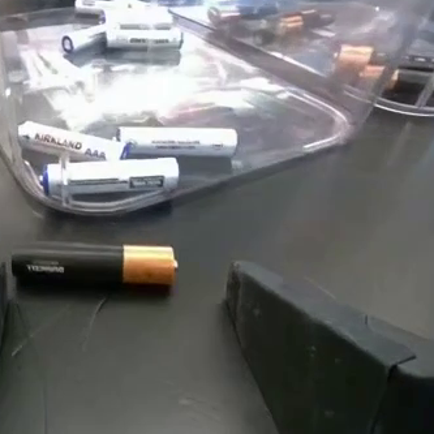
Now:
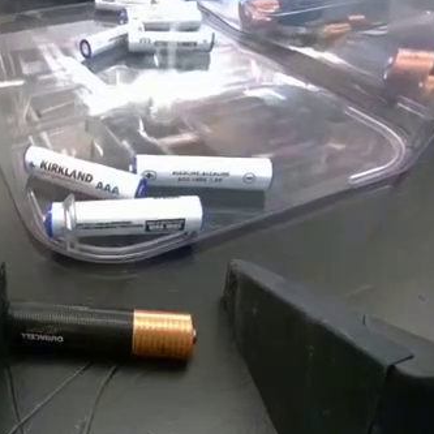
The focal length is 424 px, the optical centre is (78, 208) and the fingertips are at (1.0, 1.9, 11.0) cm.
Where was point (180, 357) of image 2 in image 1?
[164, 282]
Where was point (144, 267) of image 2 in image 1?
[129, 220]
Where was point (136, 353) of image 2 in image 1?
[126, 280]
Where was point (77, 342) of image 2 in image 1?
[75, 274]
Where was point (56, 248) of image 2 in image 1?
[53, 204]
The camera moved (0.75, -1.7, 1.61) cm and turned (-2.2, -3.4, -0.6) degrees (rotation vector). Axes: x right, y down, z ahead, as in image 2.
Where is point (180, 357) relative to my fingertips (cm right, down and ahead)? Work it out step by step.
Match in image 1: (164, 282)
Lens distortion: small
Without the rotation = (164, 282) rotated by (2.2, 3.4, 0.6) degrees = (189, 267)
Parallax in y = 267 - 357 = -90 px
Pixels from centre = 267 - 208 = 59 px
Depth = (focal length * move down - pixels from centre * move ahead) / parallax = (424 * (-1.7) - 59 * 1.61) / (-90) = (-720.8 - 94.99) / (-90) = -815.79 / (-90) = 9.1 cm
Right of the camera = (x - centre x) * depth / focal length = (180 - 78) * 9.1 / 424 = 2.2 cm
Down from the camera = (y - centre y) * depth / focal length = (357 - 208) * 9.1 / 424 = 3.2 cm
Offset = (right, down, depth) - fingertips = (2.2, 3.2, 9.1) - (1.0, 1.9, 11.0) = (1.2, 1.3, -1.9) cm
Between the fingers? yes
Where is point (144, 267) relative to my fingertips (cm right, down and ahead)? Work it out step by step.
Match in image 1: (129, 220)
Lens distortion: small
Without the rotation = (129, 220) rotated by (2.2, 3.4, 0.6) degrees = (155, 204)
Parallax in y = 204 - 267 = -63 px
Pixels from centre = 204 - 208 = -4 px
Depth = (focal length * move down - pixels from centre * move ahead) / parallax = (424 * (-1.7) - (-4) * 1.61) / (-63) = (-720.8 - (-6.44)) / (-63) = -714.36 / (-63) = 11.3 cm
Right of the camera = (x - centre x) * depth / focal length = (144 - 78) * 11.3 / 424 = 1.8 cm
Down from the camera = (y - centre y) * depth / focal length = (267 - 208) * 11.3 / 424 = 1.6 cm
Offset = (right, down, depth) - fingertips = (1.8, 1.6, 11.3) - (1.0, 1.9, 11.0) = (0.8, -0.3, 0.3) cm
Between the fingers? yes
